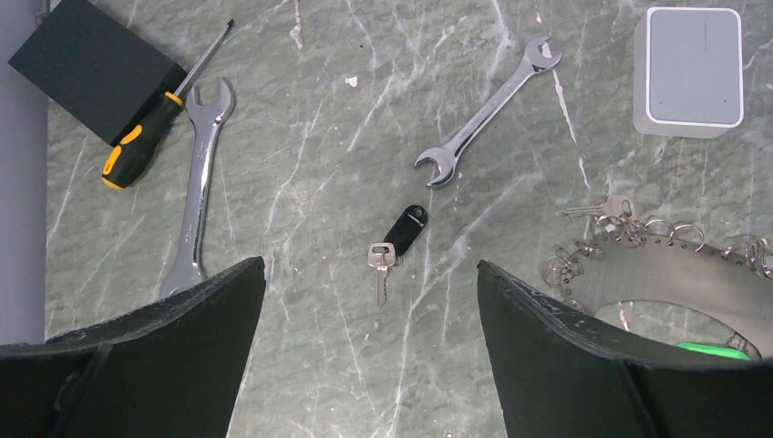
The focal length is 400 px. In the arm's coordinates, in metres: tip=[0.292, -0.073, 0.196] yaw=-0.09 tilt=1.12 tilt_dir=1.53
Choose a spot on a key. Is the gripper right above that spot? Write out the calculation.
Key: pixel (382, 255)
Going straight down, the gripper lands at: (401, 294)
Error right in the image ≈ -0.016 m
Error up in the image ≈ 0.032 m
Image right, in the arm's axes = (cos(yaw), sin(yaw)) = (cos(-0.09), sin(-0.09)) = (0.996, -0.090)
Image up, in the arm's axes = (-sin(yaw), cos(yaw)) = (0.090, 0.996)
Move = error right × image right + error up × image up = -0.016 × (0.996, -0.090) + 0.032 × (0.090, 0.996) = (-0.013, 0.033) m
Target = tip + move = (0.292, -0.073) + (-0.013, 0.033) = (0.279, -0.040) m
Distance to move = √((-0.013)² + 0.033²) = 0.035 m
Lined up (within 0.02 m)? 0.035 ≥ 0.02, so no
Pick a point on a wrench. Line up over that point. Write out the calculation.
Wrench: pixel (444, 155)
Going straight down, the gripper lands at: (401, 294)
Error right in the image ≈ 0.038 m
Error up in the image ≈ 0.118 m
Image right, in the arm's axes = (cos(yaw), sin(yaw)) = (cos(-0.09), sin(-0.09)) = (0.996, -0.090)
Image up, in the arm's axes = (-sin(yaw), cos(yaw)) = (0.090, 0.996)
Move = error right × image right + error up × image up = 0.038 × (0.996, -0.090) + 0.118 × (0.090, 0.996) = (0.048, 0.114) m
Target = tip + move = (0.292, -0.073) + (0.048, 0.114) = (0.340, 0.041) m
Distance to move = √(0.048² + 0.114²) = 0.124 m
Lined up already (within 0.02 m)? 0.124 ≥ 0.02, so no
